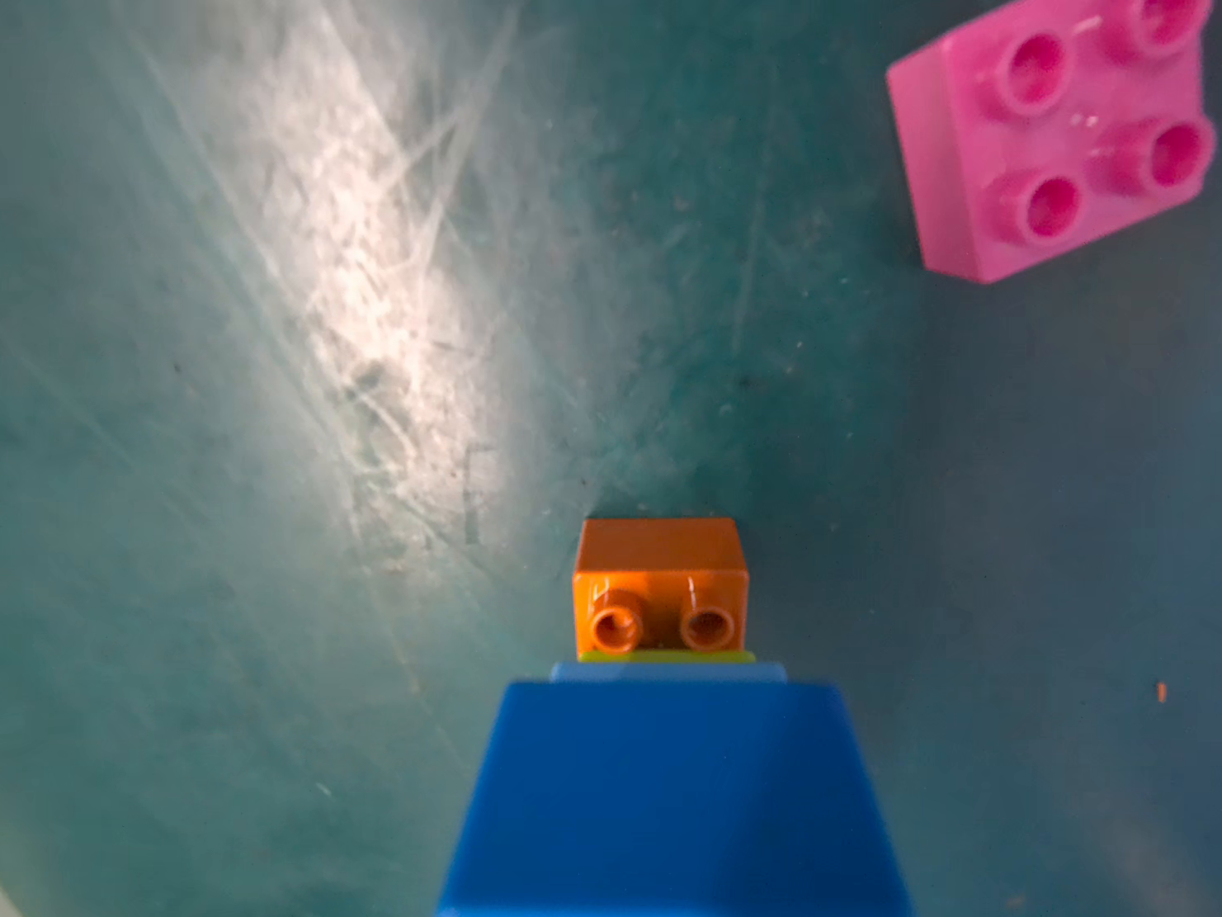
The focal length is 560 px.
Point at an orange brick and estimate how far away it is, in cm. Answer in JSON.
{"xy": [661, 583], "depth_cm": 9.6}
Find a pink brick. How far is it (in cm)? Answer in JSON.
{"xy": [1054, 137], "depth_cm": 7.8}
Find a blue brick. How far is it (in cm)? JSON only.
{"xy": [669, 824], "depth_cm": 6.2}
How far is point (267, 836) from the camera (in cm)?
14.6
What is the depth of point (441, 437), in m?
0.108
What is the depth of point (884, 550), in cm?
12.0
